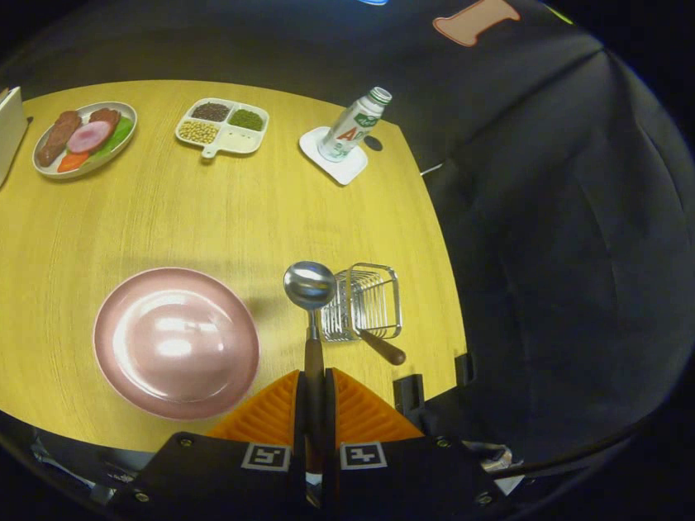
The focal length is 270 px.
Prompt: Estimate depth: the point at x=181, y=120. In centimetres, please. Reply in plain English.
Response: In camera coordinates, the point at x=181, y=120 has a depth of 33.5 cm.

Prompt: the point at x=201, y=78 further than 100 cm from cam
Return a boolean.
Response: false

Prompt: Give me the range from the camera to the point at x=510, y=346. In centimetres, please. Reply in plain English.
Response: From the viewpoint of this photo, the point at x=510, y=346 is 72.7 cm away.

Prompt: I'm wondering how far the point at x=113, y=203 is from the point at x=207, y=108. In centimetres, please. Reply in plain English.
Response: The actual distance between the point at x=207, y=108 and the point at x=113, y=203 is close to 28.6 cm.

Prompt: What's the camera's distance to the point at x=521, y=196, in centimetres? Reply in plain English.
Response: The depth of the point at x=521, y=196 is 63.8 cm.

